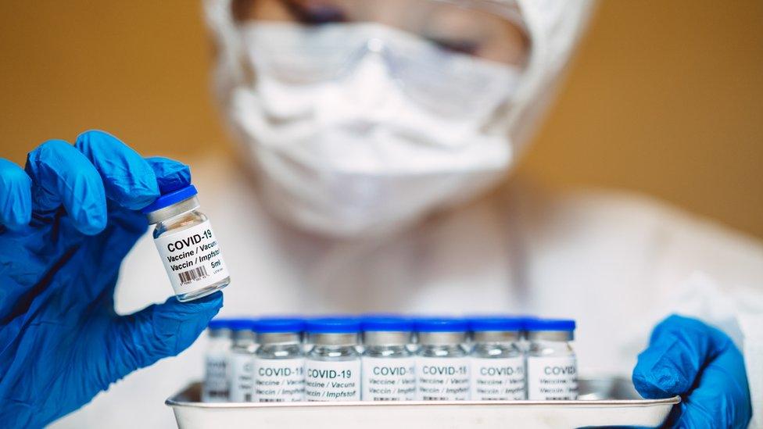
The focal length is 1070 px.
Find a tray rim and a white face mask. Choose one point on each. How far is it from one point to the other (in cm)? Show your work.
Tray rim: at (402, 402), depth ≈ 38.1 cm
White face mask: at (367, 123), depth ≈ 50.8 cm
Gap across the image ≈ 11.1 cm
Depth gap = 50.8 - 38.1 = 12.7 cm
Total distance = sqrt(gap across the image^2 + depth gap^2) = sqrt(11.1^2 + 12.7^2) = 16.9 cm
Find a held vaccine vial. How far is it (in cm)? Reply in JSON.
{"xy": [187, 244], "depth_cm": 38.5}
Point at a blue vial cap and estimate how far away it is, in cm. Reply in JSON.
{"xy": [333, 325], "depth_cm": 40.8}
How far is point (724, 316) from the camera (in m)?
0.47
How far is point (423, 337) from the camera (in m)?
0.42
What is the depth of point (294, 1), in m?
0.53
